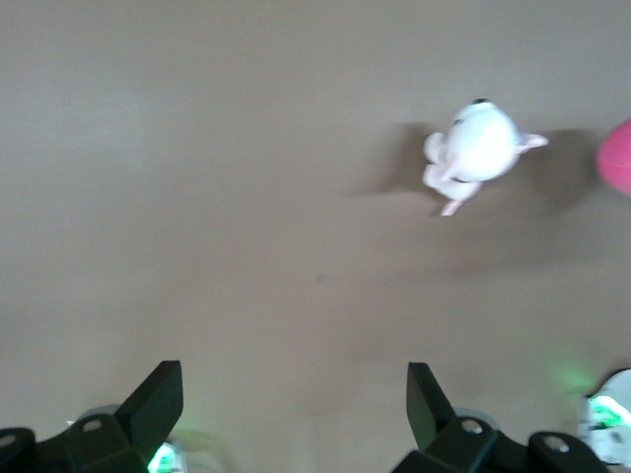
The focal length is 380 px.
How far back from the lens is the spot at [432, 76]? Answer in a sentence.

The camera sees the spot at [432, 76] at a depth of 65.4 centimeters.

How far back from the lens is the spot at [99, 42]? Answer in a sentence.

The camera sees the spot at [99, 42] at a depth of 58.0 centimeters.

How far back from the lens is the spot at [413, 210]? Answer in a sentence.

The camera sees the spot at [413, 210] at a depth of 69.5 centimeters.

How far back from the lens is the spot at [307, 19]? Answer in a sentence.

The camera sees the spot at [307, 19] at a depth of 61.1 centimeters.

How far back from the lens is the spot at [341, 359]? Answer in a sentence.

The camera sees the spot at [341, 359] at a depth of 73.3 centimeters.

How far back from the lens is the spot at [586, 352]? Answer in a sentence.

The camera sees the spot at [586, 352] at a depth of 80.6 centimeters.

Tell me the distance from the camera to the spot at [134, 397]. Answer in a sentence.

The image puts the spot at [134, 397] at a depth of 12.3 centimeters.

